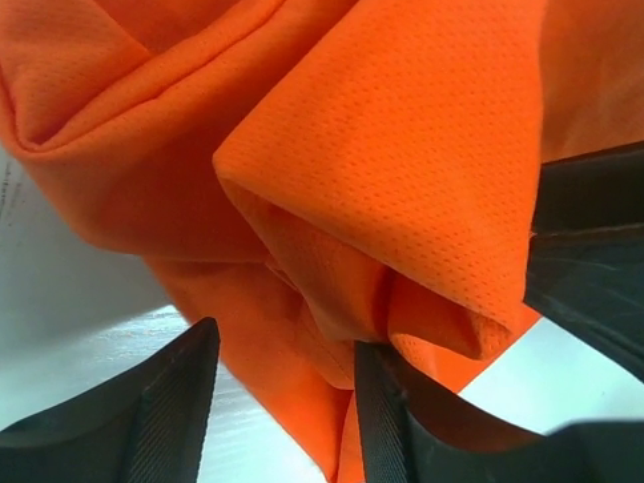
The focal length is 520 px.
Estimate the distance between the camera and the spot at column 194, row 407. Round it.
about 0.12 m

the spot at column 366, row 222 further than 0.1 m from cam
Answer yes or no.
no

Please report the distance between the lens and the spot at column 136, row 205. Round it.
about 0.10 m

